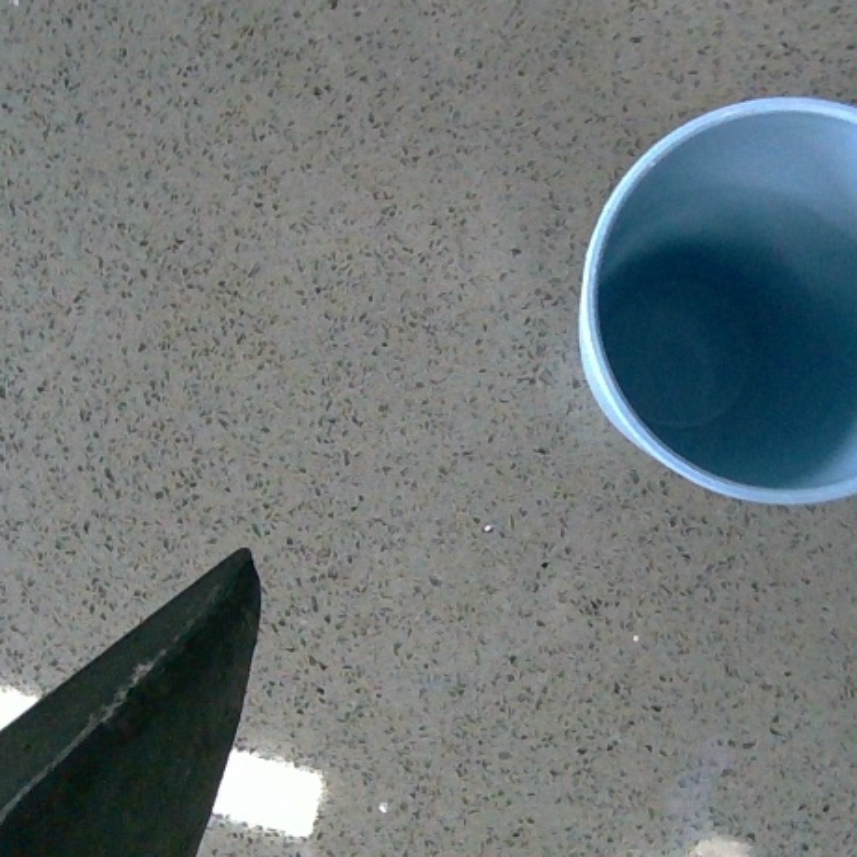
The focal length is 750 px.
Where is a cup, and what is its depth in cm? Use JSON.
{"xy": [788, 289], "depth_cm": 21.1}
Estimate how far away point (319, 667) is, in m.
0.245
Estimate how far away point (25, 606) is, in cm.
24.9
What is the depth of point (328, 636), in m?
0.245
